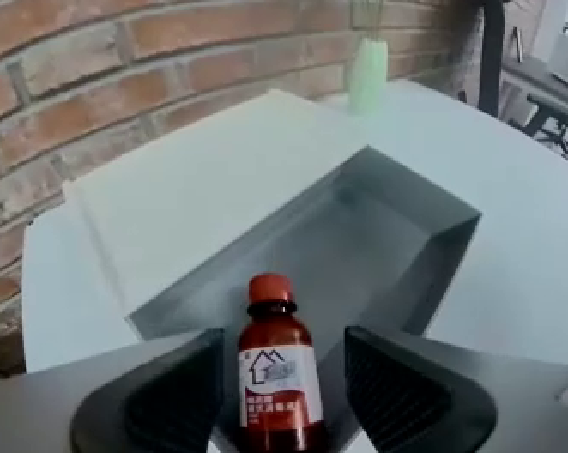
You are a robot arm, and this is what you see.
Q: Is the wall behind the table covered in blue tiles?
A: No, it's reddish brick.
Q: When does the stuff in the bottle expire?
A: I can't tell the expiry date from this photo.
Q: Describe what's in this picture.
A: A gripper's two dark fingers are on either side of a small brown bottle at an open box on a white table, with a pale green vase and a brick wall behind.
Q: In this picture, how far from the camera is the point at column 165, row 258? Report lengths in m.
A: 0.149
